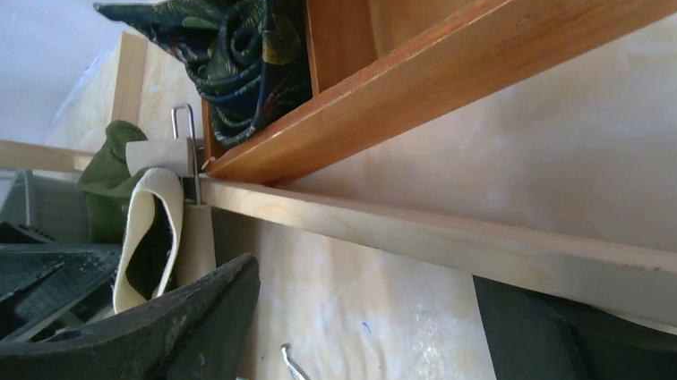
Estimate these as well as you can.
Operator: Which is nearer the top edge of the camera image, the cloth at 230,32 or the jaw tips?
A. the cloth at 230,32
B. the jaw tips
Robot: A
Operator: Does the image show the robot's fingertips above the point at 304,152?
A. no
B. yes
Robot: A
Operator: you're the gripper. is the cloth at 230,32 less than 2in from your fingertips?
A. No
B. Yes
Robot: A
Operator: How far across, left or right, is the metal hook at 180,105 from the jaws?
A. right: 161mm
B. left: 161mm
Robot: B
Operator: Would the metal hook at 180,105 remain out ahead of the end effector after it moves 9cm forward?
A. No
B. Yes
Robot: B
